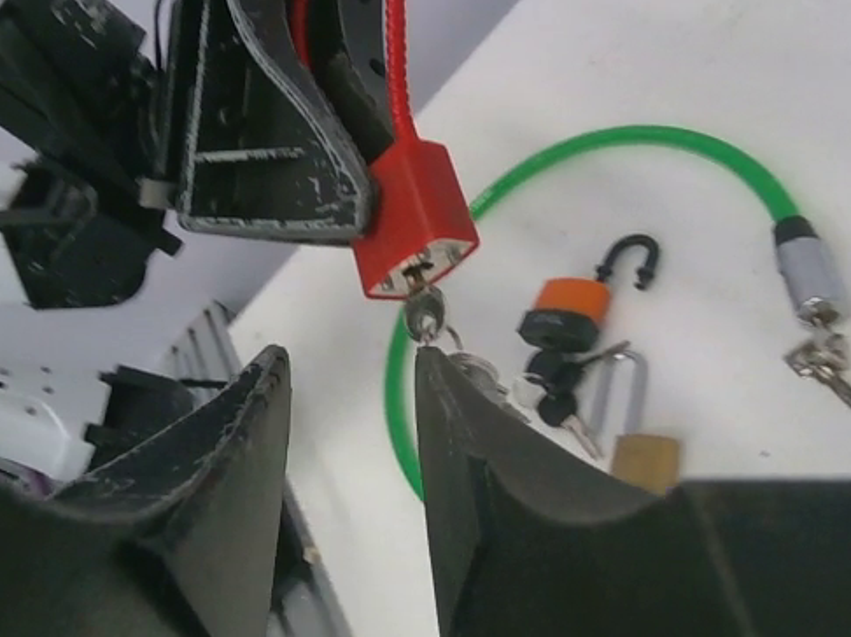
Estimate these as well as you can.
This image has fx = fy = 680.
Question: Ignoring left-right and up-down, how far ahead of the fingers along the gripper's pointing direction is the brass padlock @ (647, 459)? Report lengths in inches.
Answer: ~2.4 in.

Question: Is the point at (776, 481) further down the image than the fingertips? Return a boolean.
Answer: True.

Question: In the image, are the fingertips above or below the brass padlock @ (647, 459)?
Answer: Above.

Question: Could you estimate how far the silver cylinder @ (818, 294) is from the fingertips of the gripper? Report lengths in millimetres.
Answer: ~261 mm.

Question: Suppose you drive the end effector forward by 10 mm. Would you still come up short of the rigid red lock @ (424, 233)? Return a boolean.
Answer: True

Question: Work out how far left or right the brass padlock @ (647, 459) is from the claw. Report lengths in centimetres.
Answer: Right 14.0 cm.

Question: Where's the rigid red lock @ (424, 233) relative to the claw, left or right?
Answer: Right.

